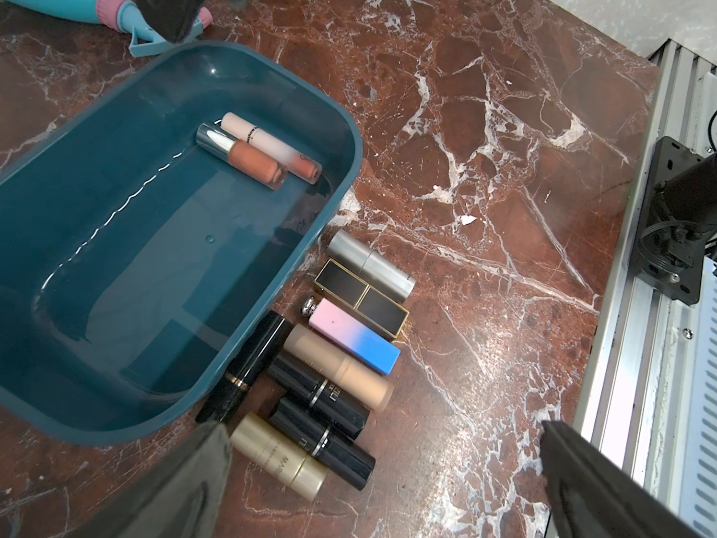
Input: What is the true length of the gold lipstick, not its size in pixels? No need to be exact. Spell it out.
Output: six centimetres
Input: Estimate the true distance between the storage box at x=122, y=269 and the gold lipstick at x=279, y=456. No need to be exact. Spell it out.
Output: seventeen centimetres
